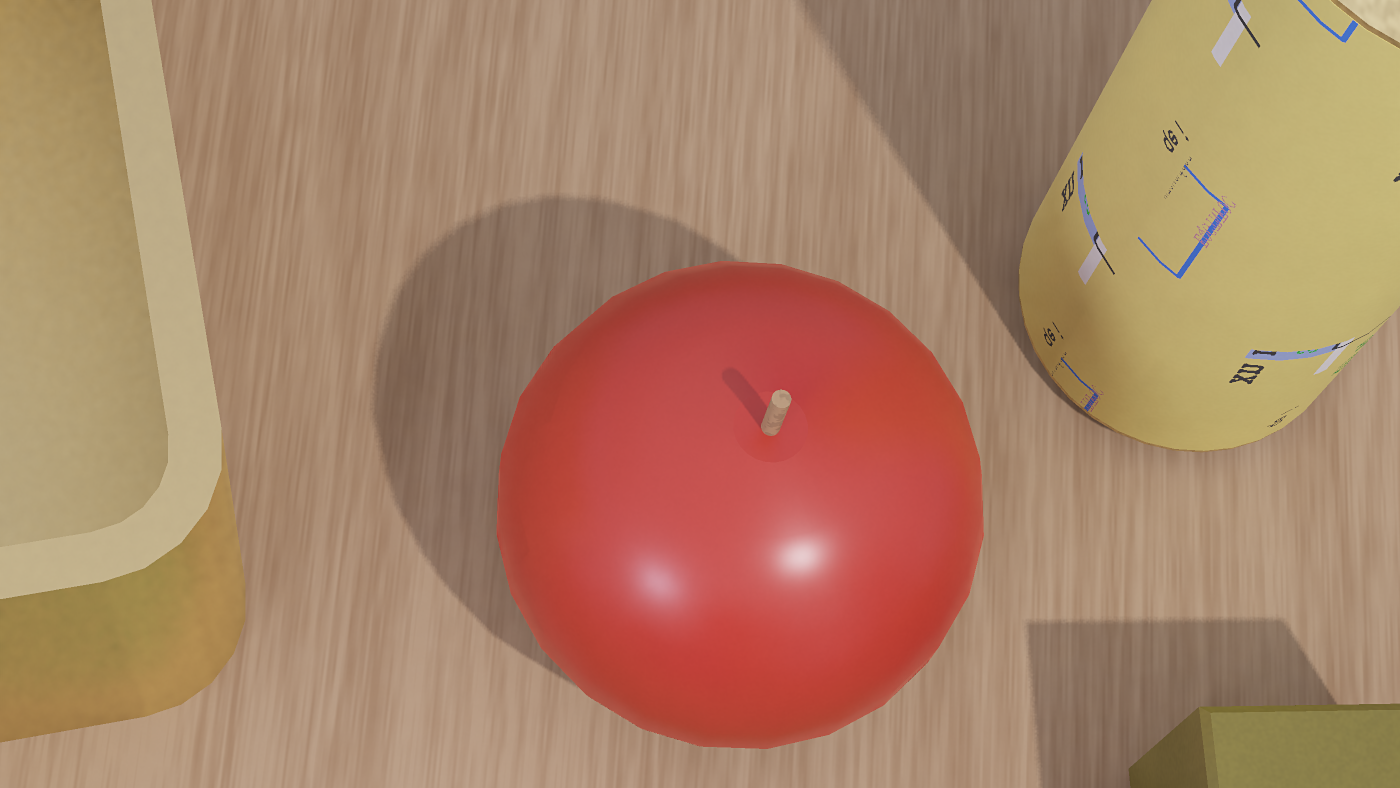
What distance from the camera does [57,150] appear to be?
0.416 m

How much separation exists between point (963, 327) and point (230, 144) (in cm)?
12.0

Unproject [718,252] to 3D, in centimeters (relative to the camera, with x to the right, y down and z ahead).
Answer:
(0.3, -2.3, 42.5)

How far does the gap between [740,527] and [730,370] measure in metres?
0.021

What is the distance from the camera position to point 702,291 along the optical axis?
0.361 m

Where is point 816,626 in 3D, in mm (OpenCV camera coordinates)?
(15, 30, 348)

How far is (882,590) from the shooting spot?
0.350 metres

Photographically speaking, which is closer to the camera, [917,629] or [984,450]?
[917,629]

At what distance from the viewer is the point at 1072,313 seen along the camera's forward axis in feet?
1.317

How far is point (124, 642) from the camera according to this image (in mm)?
352

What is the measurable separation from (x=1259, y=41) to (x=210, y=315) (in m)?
0.172

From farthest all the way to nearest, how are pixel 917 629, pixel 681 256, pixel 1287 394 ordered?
pixel 681 256 → pixel 1287 394 → pixel 917 629

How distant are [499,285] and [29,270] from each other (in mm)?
72

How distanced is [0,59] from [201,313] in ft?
0.332

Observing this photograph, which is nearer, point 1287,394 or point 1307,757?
point 1307,757

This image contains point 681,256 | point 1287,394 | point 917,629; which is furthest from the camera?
point 681,256

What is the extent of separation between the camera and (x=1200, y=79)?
0.336 m

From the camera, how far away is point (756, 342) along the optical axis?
0.353 m

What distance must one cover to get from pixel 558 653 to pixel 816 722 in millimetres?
36

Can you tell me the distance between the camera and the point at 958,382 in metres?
0.422

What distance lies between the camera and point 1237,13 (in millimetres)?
321

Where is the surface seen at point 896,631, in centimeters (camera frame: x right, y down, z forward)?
(2.6, 3.2, 35.5)
